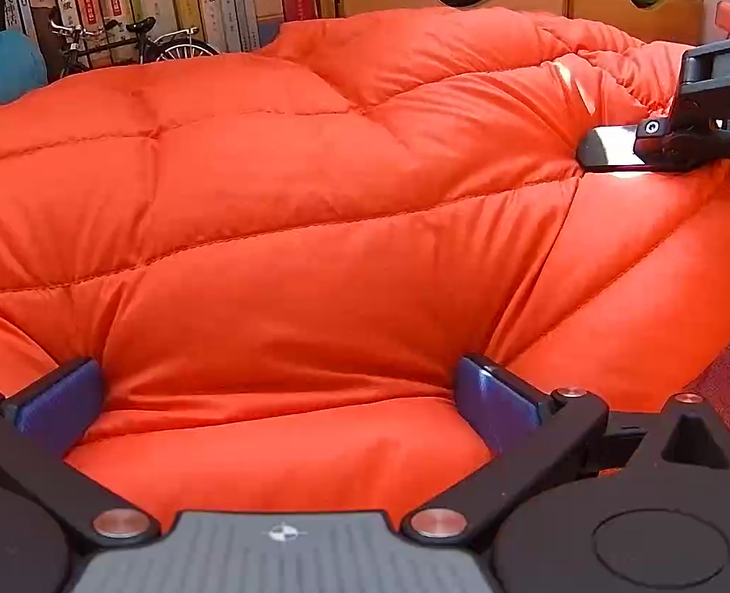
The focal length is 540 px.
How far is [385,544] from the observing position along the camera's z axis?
0.060 meters

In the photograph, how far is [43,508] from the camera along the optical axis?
5.7cm

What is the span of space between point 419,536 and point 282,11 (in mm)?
435

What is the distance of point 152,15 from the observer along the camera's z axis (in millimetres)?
374

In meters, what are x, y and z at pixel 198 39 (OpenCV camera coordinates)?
(-0.135, -0.213, 0.399)

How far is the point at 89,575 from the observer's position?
50mm

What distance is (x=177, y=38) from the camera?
38.0 centimetres

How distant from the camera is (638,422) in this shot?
89mm

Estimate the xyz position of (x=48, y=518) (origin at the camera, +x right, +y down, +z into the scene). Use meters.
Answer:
(-0.038, 0.030, 0.056)

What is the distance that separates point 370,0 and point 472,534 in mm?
423

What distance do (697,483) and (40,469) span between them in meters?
0.094

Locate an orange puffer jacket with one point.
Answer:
(256,227)

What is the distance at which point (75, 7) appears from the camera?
330 millimetres

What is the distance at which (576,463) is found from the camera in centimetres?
8.4

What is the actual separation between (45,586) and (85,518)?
0.045ft
